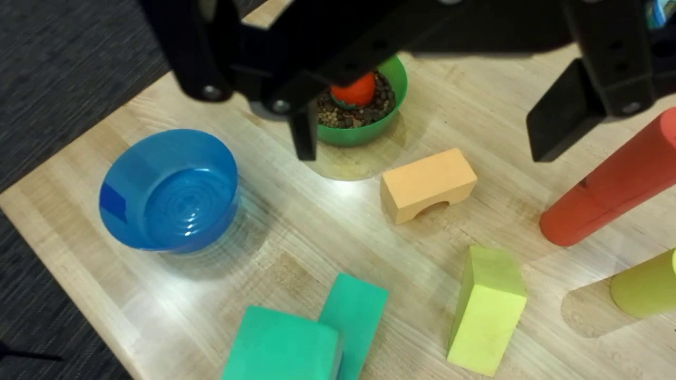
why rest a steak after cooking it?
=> Resting lets the juices settle so less runs out when you cut it.
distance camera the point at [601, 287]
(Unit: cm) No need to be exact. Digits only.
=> 36
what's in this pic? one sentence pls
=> A wrist-camera view of a light wood table with colored blocks, a blue bowl, and a green pot holding something red, with black gripper fingers at the top.
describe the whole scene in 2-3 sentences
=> Several toy-like blocks and cylinders in red, orange, yellow-green and teal are spread over a light wood surface. A blue bowl sits on the left, and a green container with dark granular filling and a red object is near the top. Dark gripper parts cover much of the upper edge, and a dark floor shows on the left.
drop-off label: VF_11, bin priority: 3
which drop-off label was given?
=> VF_11
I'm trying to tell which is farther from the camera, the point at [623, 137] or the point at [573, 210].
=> point at [623, 137]
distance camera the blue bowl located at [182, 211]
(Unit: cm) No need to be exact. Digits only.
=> 41
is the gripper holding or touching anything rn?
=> No, the fingers are open with nothing between them.
